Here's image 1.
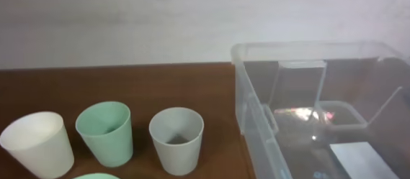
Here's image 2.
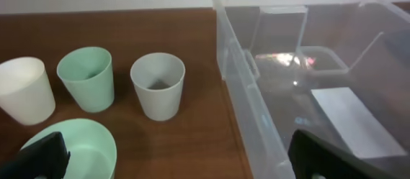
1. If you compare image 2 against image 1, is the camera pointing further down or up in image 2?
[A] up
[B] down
[B] down
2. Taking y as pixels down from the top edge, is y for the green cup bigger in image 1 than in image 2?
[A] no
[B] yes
[B] yes
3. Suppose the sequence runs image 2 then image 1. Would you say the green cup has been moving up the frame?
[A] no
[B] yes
[A] no
